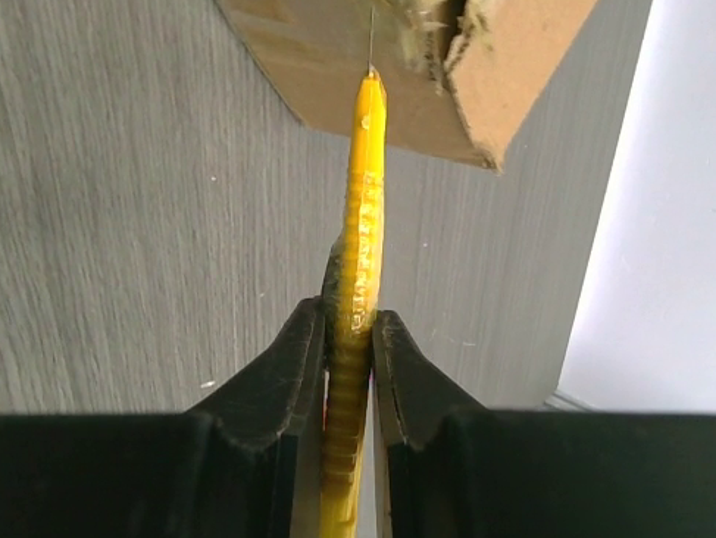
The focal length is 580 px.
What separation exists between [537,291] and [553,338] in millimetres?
149

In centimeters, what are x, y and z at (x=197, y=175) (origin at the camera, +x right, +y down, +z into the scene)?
(-7.1, -4.2, 25.5)

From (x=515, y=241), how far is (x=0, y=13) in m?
0.47

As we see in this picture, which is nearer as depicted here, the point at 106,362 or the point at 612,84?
the point at 106,362

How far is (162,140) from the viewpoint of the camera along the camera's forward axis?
0.24 m

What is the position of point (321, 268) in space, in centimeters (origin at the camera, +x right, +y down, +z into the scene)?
(-2.2, -0.1, 34.4)

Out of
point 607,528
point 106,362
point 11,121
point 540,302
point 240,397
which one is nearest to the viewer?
point 607,528

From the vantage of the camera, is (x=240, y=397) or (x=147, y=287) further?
(x=147, y=287)

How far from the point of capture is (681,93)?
66.9 cm

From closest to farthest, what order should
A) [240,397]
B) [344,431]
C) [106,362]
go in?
[240,397]
[344,431]
[106,362]

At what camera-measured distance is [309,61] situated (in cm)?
22.7

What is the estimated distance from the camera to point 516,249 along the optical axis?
570 millimetres

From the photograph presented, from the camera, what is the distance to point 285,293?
12.89 inches

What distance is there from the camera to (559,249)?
67.0cm

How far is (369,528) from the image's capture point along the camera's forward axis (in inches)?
20.91

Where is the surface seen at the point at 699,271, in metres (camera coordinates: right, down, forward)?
(0.431, 0.003, 0.721)

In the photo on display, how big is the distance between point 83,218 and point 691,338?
77.0 centimetres

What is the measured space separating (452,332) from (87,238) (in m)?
0.36

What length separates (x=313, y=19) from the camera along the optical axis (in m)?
0.20

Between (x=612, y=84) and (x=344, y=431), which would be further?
(x=612, y=84)

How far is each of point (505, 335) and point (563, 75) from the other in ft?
0.90

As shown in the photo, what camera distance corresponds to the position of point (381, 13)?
0.586 feet

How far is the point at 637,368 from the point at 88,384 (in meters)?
0.77
